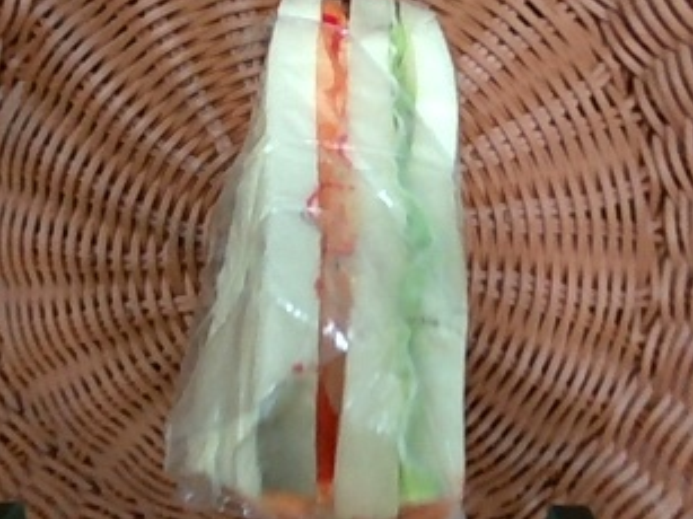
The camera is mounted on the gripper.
Is the gap between the camera and pixel (170, 57) smaller than 670 millimeters? (Y/N) Y
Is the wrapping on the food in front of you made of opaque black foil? No, the wrapping is clear, see-through plastic.
How far is it from pixel (518, 330) over to the point at pixel (339, 294)? about 106 millimeters
Let me know the depth of the point at pixel (339, 294). about 186 millimeters
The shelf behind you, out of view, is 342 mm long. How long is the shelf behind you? The shelf behind you is 342 mm long.
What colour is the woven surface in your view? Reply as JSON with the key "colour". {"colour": "brown"}
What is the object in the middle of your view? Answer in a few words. a wrapped sandwich
Estimate the camera's range to pixel (229, 233). about 233 millimeters
